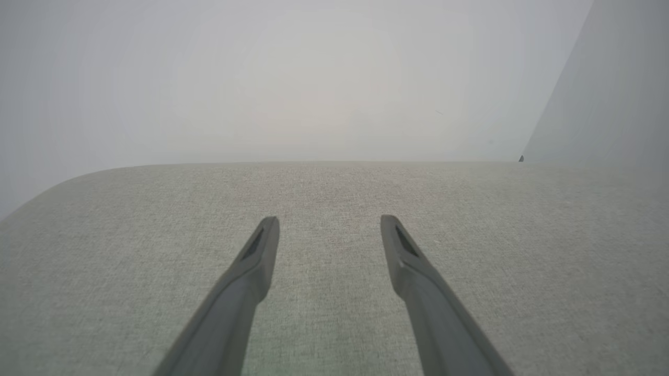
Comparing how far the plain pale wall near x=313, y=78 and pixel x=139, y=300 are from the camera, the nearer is pixel x=139, y=300.
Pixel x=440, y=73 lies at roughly 19.6 inches from the camera.
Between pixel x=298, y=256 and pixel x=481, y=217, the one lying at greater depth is pixel x=481, y=217.
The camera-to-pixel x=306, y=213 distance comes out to 9.6 inches.
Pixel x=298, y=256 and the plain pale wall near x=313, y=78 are 14.8 inches apart.
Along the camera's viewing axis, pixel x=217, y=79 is 18.4 inches out.
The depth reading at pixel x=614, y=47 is 17.2 inches.
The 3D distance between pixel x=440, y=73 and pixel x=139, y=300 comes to 21.8 inches.
